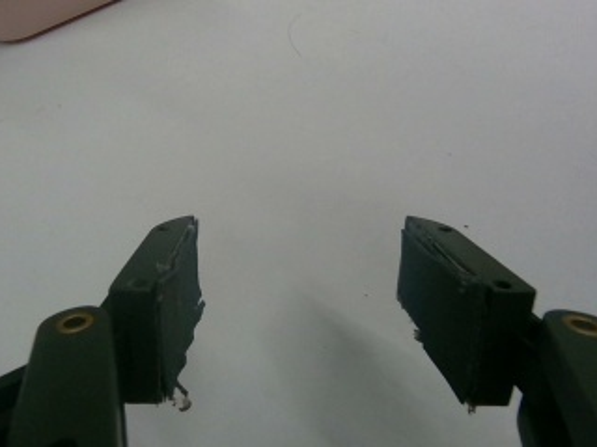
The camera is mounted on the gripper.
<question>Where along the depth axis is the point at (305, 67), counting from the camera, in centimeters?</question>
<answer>22.5 cm.</answer>
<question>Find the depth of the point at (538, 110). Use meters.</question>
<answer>0.205 m.</answer>
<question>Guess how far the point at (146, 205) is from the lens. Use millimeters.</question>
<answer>161 mm.</answer>
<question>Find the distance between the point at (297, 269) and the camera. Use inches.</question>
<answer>5.7 in.</answer>
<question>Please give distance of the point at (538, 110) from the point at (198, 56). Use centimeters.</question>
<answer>18.0 cm.</answer>
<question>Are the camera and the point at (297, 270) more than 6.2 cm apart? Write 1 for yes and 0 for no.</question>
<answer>1</answer>
